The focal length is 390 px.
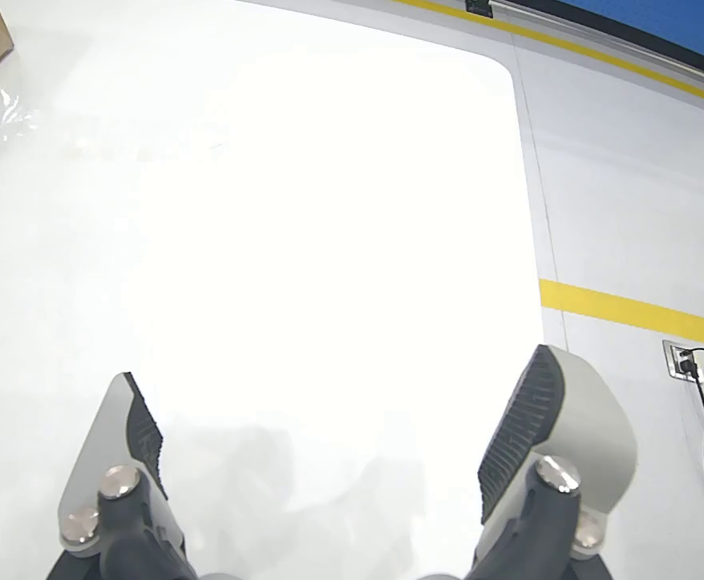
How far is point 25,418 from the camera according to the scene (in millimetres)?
174

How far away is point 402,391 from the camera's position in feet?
0.694

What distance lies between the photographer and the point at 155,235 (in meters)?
0.243

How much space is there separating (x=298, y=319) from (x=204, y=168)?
5.36 inches

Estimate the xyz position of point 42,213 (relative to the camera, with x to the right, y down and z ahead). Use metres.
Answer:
(-0.194, -0.047, 0.239)

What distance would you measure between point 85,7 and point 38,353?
0.355m

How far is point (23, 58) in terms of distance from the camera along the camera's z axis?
12.41 inches

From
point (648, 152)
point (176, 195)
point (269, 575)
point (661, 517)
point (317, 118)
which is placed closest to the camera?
point (269, 575)

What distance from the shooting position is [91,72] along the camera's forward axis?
317mm

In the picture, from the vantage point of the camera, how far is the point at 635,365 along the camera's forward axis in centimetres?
104.5

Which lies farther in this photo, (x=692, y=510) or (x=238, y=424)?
(x=692, y=510)

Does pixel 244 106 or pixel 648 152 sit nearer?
pixel 244 106

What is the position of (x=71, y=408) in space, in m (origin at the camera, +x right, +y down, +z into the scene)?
(-0.138, 0.059, 0.180)

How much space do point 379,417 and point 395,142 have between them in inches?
8.81

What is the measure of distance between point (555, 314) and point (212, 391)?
108.6 cm

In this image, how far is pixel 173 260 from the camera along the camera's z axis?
234 millimetres

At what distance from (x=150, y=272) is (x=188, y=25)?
276 mm

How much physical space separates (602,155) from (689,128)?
27.15 inches

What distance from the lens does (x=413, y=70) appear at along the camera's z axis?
382mm

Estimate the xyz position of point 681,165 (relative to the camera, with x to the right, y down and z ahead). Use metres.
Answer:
(1.355, -0.513, 1.601)

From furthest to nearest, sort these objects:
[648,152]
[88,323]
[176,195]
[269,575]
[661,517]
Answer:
[648,152], [661,517], [176,195], [88,323], [269,575]

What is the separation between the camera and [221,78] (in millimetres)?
335
